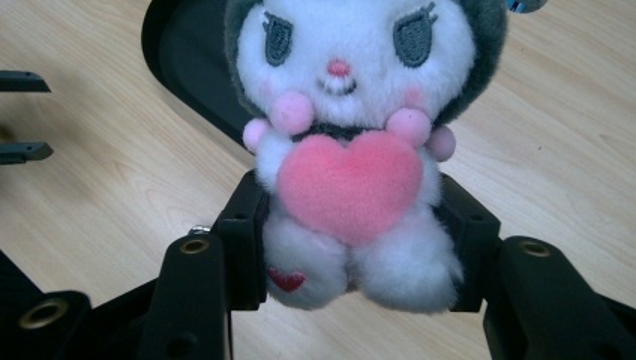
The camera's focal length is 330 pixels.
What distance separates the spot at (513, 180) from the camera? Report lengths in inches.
11.2 in
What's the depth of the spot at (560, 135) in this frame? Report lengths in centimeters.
28.8 cm
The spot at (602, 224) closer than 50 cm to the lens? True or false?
True
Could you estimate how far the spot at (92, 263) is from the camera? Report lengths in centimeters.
31.3 cm
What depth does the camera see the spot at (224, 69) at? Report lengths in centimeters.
32.8 cm
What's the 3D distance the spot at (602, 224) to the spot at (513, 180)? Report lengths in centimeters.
7.7 cm
